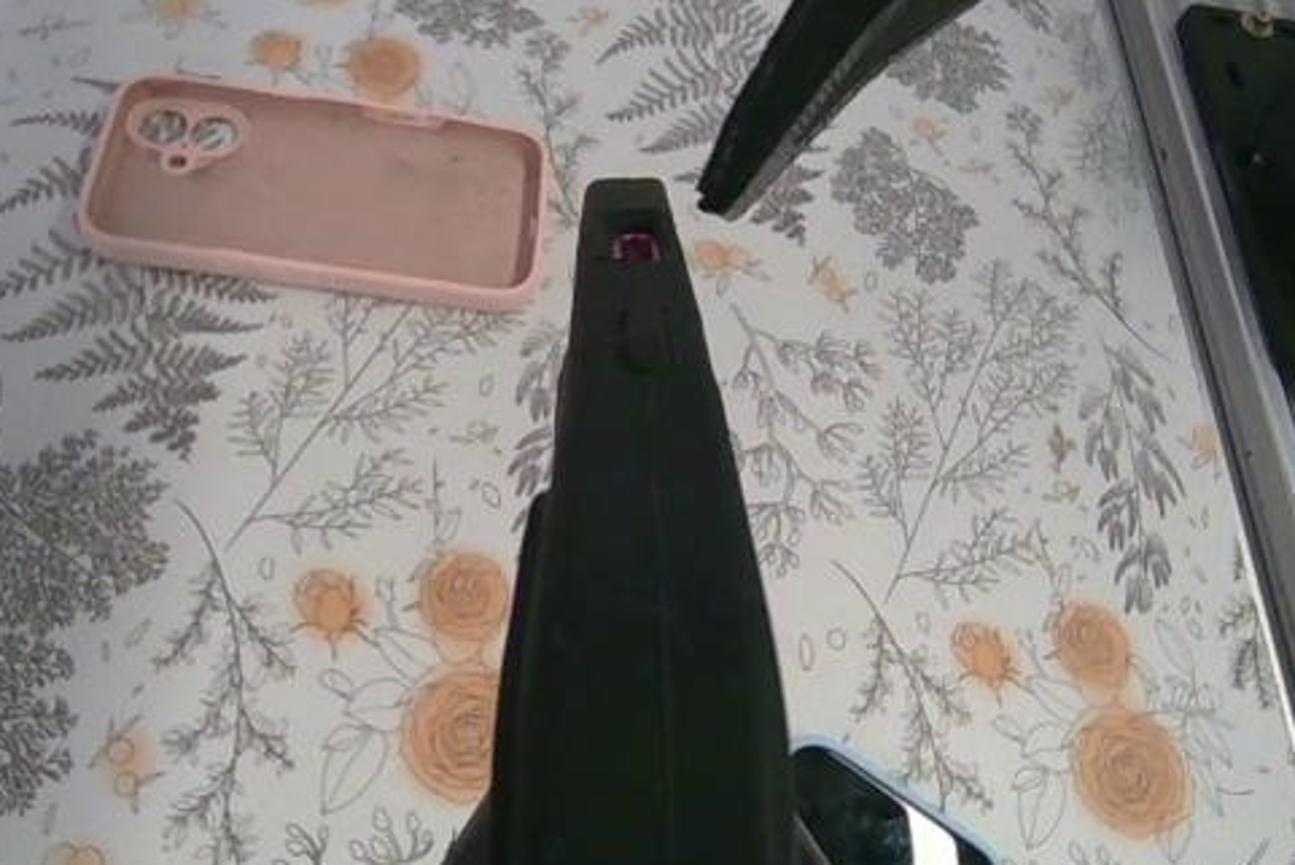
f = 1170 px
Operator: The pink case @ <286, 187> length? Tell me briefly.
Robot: Roughly 154 millimeters at its longest.
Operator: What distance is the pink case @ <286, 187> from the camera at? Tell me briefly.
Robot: Roughly 402 millimeters.
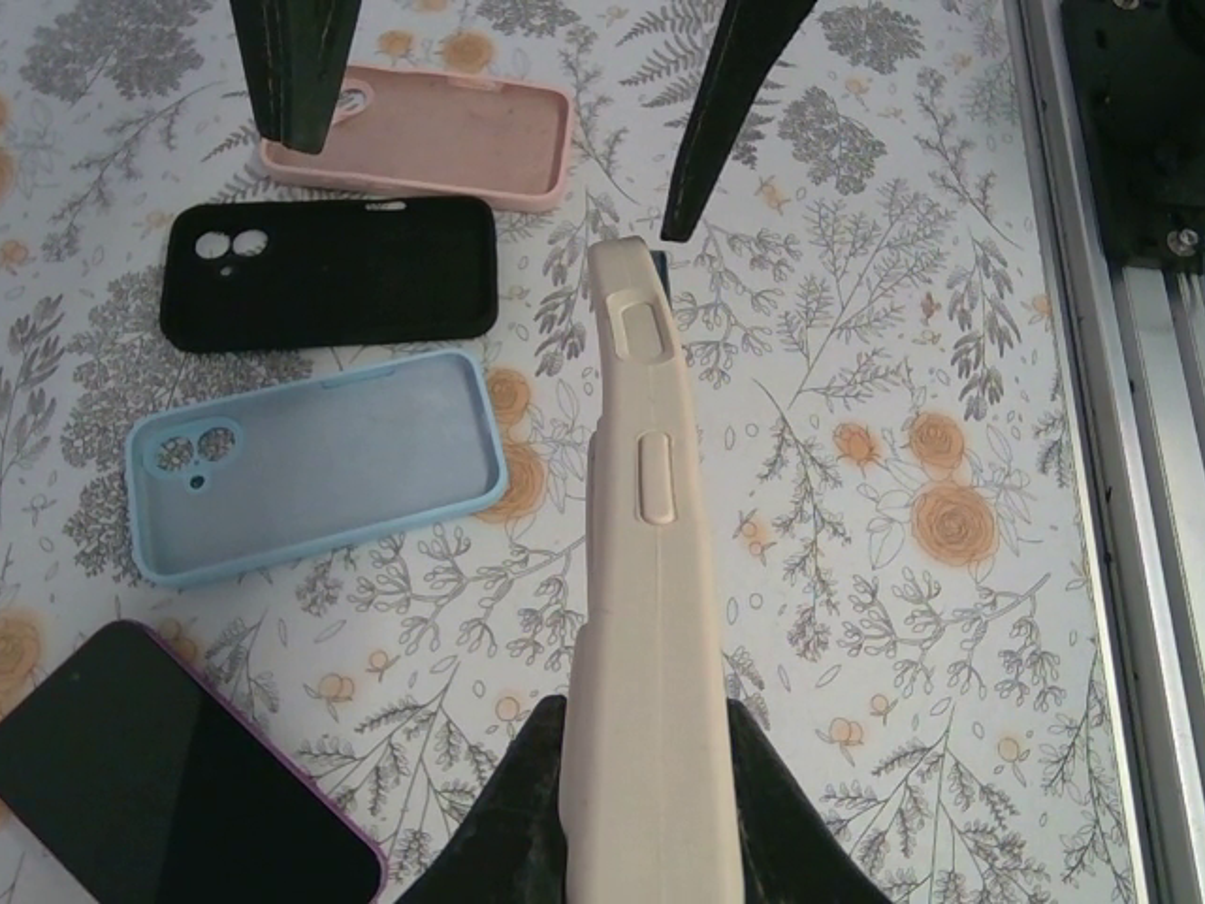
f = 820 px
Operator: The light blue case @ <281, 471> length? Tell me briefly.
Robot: Roughly 153 millimeters at its longest.
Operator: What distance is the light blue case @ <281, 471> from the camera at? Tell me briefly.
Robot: Roughly 350 millimeters.
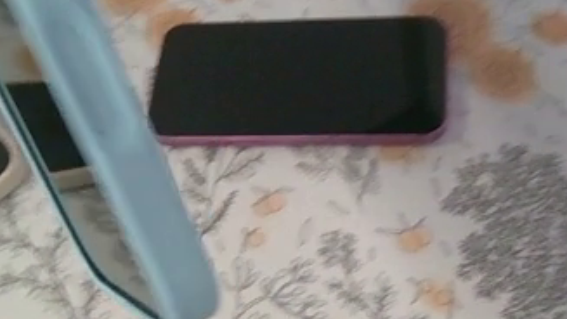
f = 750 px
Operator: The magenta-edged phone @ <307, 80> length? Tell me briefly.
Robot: Roughly 144 millimeters at its longest.
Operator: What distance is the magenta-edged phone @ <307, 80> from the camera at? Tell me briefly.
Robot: Roughly 364 millimeters.
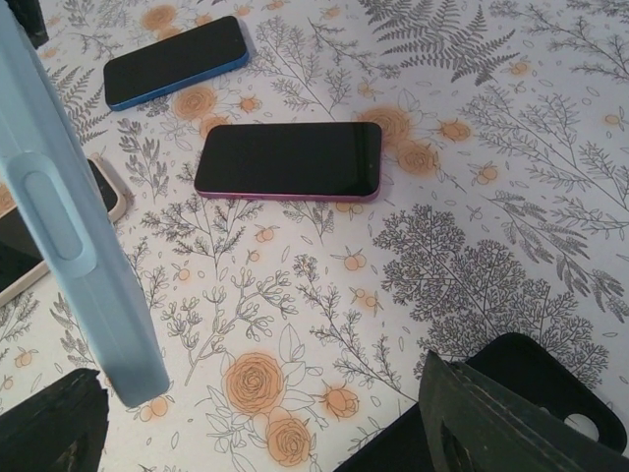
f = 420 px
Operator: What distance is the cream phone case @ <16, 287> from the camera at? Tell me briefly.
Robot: Roughly 333 millimeters.
